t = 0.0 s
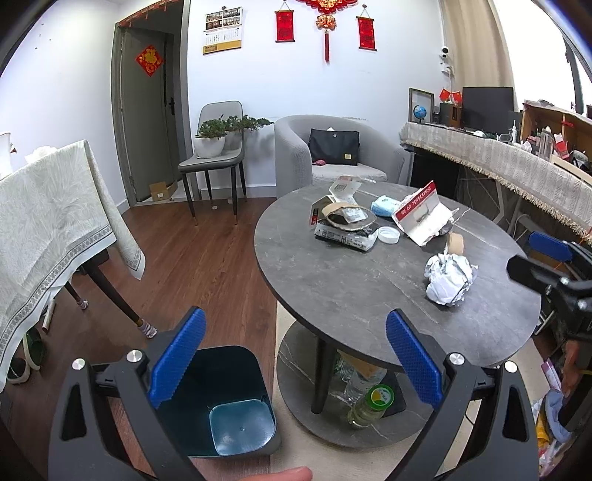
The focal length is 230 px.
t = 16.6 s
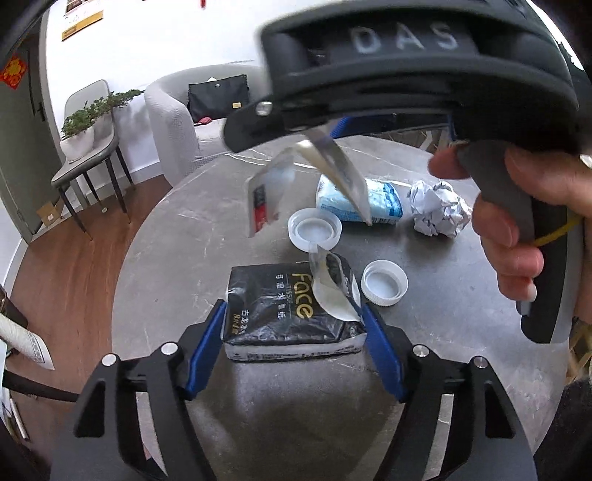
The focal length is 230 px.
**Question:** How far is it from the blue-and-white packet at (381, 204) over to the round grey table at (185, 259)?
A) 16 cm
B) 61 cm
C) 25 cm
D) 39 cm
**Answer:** A) 16 cm

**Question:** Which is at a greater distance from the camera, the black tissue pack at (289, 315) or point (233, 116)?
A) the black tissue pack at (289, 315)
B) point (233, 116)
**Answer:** A) the black tissue pack at (289, 315)

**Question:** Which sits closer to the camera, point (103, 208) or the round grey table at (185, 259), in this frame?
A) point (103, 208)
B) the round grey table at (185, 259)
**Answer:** B) the round grey table at (185, 259)

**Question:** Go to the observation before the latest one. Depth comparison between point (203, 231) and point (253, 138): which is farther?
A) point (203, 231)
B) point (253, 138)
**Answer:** B) point (253, 138)

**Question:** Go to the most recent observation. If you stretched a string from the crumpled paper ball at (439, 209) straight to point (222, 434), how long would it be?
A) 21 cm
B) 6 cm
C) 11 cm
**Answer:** A) 21 cm

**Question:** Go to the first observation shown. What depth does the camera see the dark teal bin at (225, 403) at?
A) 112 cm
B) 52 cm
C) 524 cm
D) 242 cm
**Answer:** B) 52 cm

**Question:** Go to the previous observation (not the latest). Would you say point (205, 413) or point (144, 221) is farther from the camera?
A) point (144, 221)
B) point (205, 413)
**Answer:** A) point (144, 221)

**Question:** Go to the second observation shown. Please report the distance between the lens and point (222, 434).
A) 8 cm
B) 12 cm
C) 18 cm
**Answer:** A) 8 cm

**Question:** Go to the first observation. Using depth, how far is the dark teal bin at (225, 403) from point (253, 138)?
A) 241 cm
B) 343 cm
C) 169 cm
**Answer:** C) 169 cm

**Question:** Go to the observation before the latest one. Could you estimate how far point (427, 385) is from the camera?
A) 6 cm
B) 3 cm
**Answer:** A) 6 cm

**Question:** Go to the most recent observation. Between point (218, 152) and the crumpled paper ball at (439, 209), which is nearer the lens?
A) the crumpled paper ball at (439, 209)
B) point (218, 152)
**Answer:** A) the crumpled paper ball at (439, 209)

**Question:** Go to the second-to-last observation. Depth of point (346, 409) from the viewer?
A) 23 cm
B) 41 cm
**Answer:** B) 41 cm

